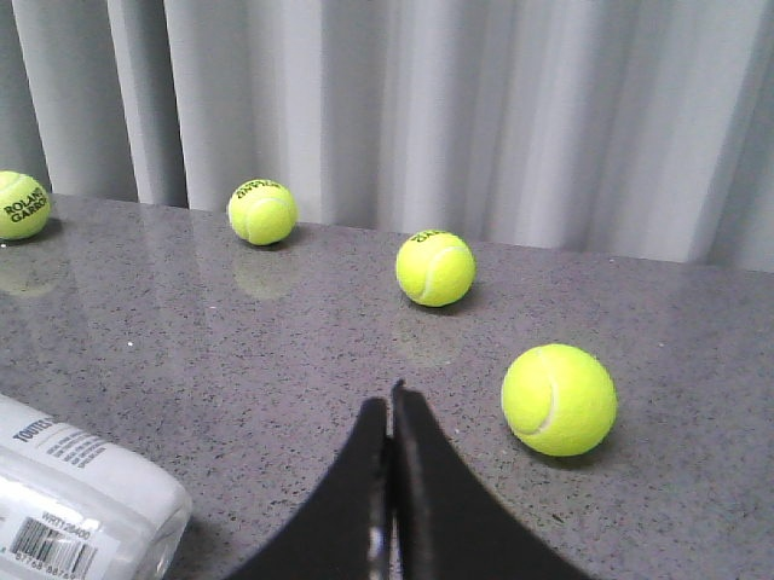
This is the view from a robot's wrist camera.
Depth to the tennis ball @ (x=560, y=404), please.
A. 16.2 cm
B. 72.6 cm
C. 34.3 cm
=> C. 34.3 cm
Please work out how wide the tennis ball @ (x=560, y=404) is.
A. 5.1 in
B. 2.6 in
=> B. 2.6 in
